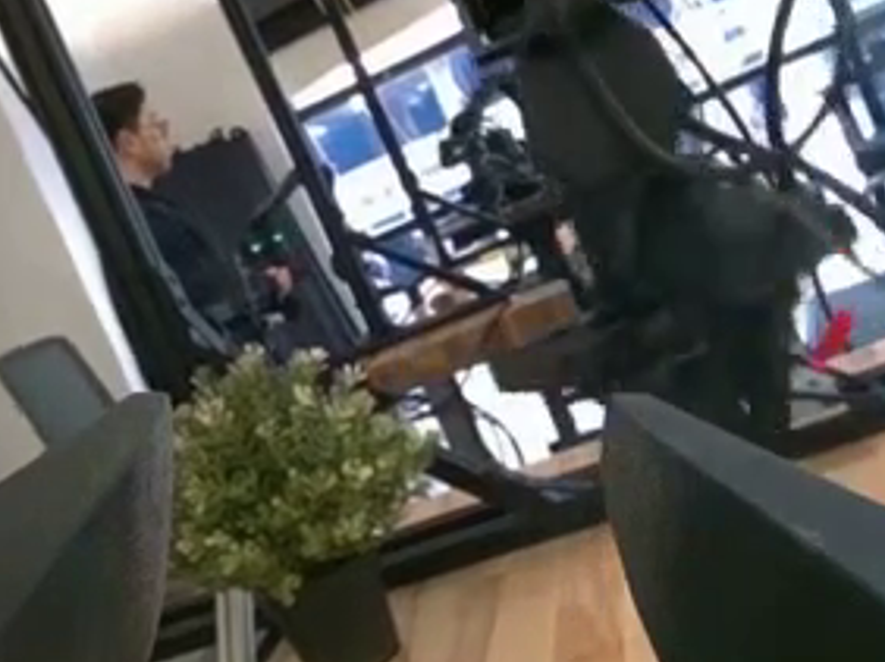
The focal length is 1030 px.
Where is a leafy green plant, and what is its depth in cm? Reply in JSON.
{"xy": [299, 459], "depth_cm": 62.8}
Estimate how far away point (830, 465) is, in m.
0.672
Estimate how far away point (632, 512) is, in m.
0.100
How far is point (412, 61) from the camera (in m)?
4.239
